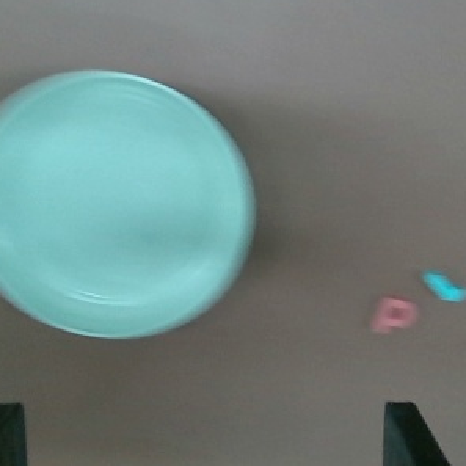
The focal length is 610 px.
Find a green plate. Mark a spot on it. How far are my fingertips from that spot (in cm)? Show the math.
Where the fingertips would meet: at (206, 415), depth ≈ 16.4 cm
Green plate: at (105, 195), depth ≈ 44.9 cm
Forward = object depth - fingertip depth = 44.9 - 16.4 = 28.5 cm
Right of the fingertips ≈ -9.2 cm
Down from the fingertips ≈ -5.5 cm
Straight-line distance = sqrt(forward^2 + right^2 + down^2) = sqrt(28.5^2 + (-9.2)^2 + (-5.5)^2) = 30.4 cm
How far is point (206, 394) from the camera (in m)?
0.506
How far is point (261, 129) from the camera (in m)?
0.450
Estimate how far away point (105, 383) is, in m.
0.497
